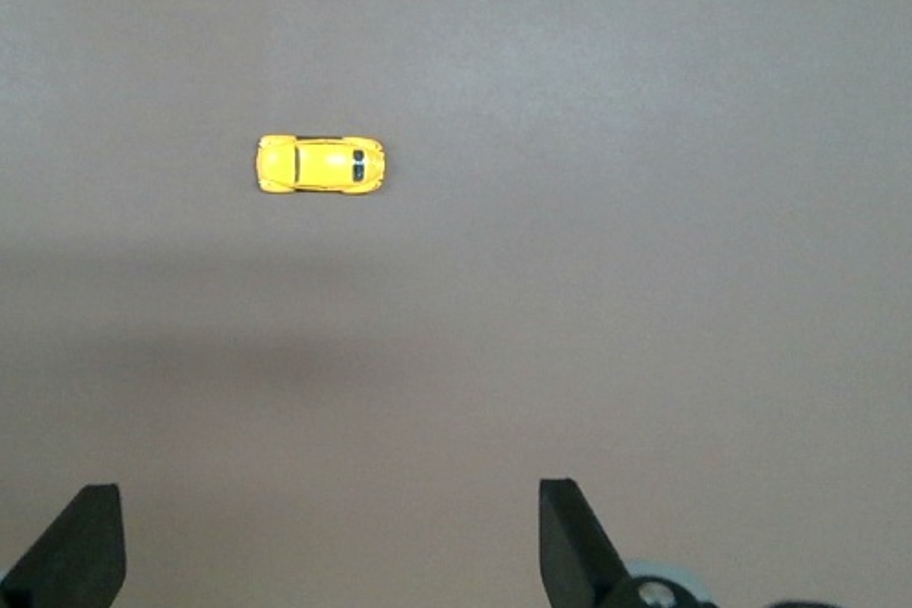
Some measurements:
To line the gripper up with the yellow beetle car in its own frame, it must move seven centimetres up.
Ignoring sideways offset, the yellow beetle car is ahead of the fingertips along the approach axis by forty-one centimetres.
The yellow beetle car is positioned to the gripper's left.
